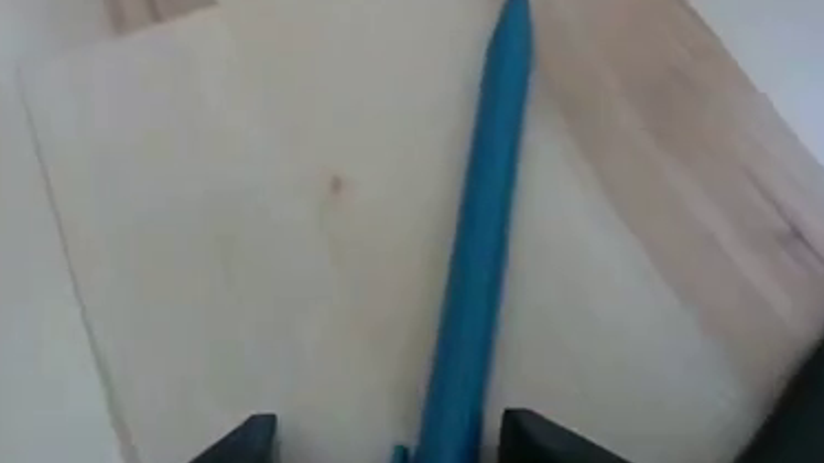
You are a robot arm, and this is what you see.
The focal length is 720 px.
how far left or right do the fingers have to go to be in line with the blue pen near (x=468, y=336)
right: 1.1 cm
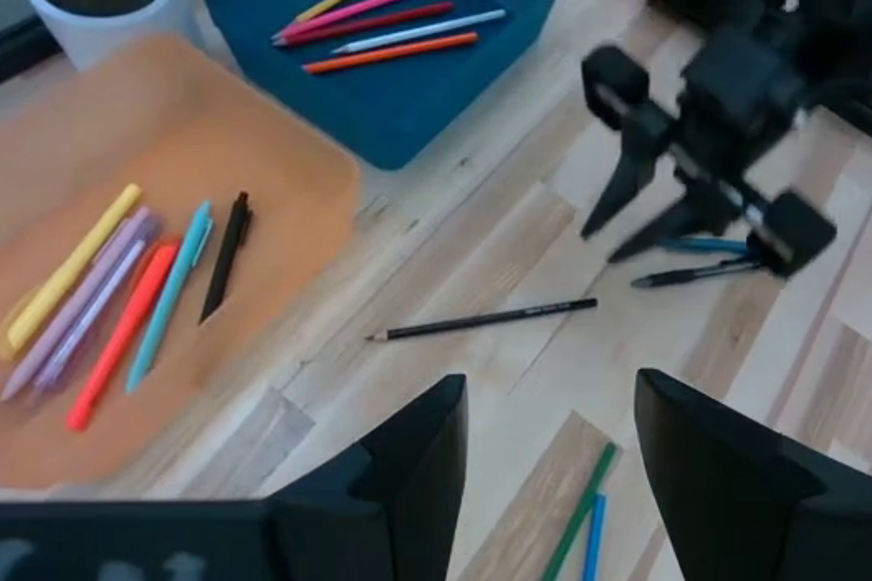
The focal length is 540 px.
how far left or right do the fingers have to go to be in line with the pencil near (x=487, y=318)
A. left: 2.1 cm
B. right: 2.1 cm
A. left: 2.1 cm
